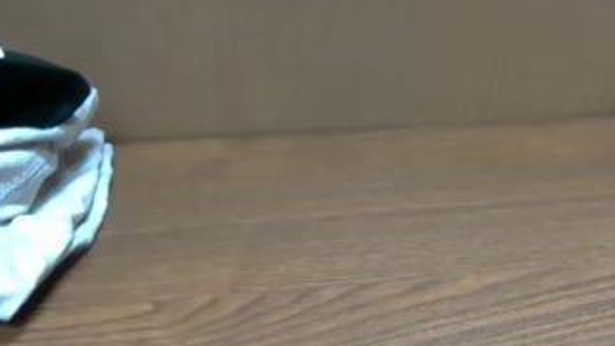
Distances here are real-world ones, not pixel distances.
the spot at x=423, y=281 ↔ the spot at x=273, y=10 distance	287 mm
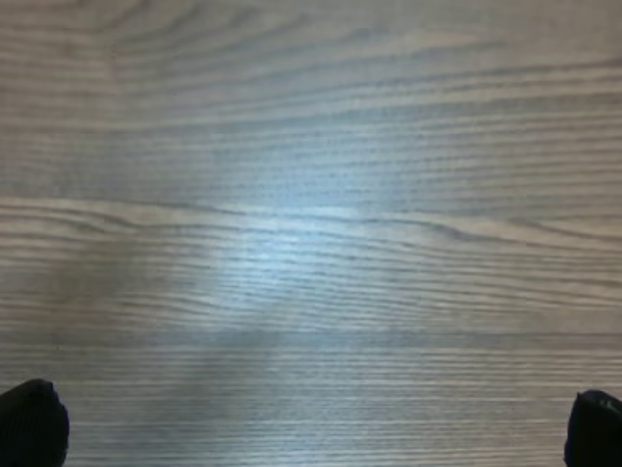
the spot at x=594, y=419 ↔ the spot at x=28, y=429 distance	92 mm
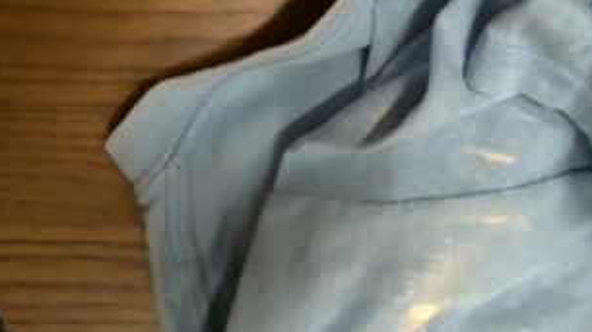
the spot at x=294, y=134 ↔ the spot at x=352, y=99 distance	21 mm
